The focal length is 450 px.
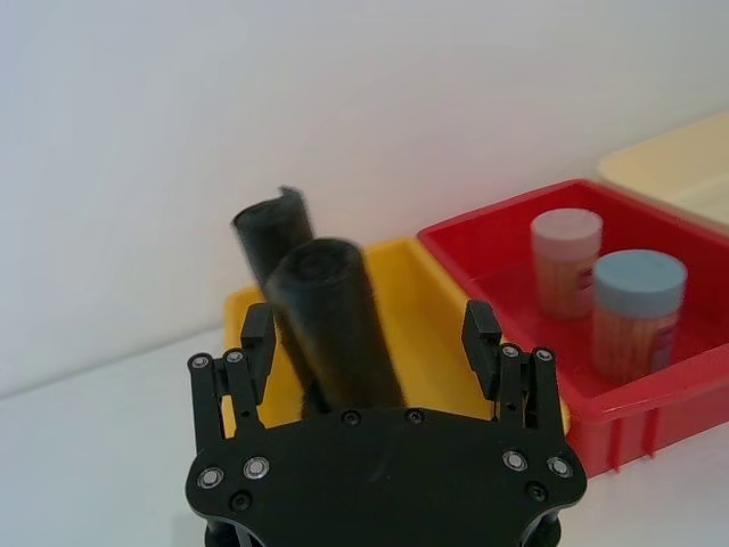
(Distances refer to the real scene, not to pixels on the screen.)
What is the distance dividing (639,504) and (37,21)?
21.04 inches

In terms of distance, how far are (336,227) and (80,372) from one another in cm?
32.2

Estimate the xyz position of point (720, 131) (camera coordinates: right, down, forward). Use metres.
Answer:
(0.438, -0.176, 0.544)

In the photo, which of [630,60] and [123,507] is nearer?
[123,507]

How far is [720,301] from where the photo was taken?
0.348 meters

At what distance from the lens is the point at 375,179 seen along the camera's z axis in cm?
47.0

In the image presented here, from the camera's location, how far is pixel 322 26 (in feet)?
1.256

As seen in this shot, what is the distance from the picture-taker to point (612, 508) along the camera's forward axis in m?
0.271

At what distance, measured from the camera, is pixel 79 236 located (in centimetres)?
42.1

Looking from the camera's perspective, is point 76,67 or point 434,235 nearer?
point 76,67

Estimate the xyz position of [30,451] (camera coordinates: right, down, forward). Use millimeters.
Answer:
(-307, 163, 410)

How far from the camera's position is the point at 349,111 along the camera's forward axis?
426 millimetres

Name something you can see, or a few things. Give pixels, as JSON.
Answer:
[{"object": "garbage bag", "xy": [329, 308]}]

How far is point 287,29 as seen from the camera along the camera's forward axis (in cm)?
37.7

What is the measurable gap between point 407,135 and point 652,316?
275mm

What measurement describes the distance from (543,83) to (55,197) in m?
0.486

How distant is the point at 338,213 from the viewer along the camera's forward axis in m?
0.478
